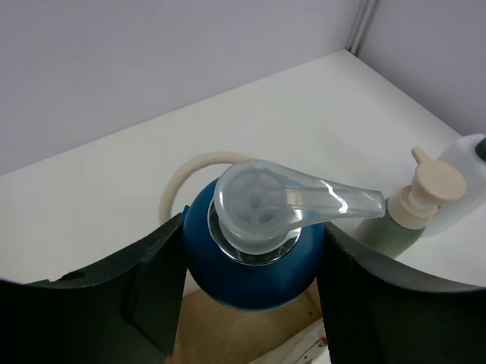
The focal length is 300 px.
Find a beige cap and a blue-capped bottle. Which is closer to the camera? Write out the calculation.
Beige cap: pixel (437, 185), depth ≈ 27.9 cm
Blue-capped bottle: pixel (254, 229), depth ≈ 8.8 cm
Comparison: 8.8 < 27.9
Answer: blue-capped bottle
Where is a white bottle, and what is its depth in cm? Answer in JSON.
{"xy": [465, 155], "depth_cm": 36.4}
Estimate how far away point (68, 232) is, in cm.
44.9
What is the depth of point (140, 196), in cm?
49.2
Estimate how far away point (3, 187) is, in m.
0.487
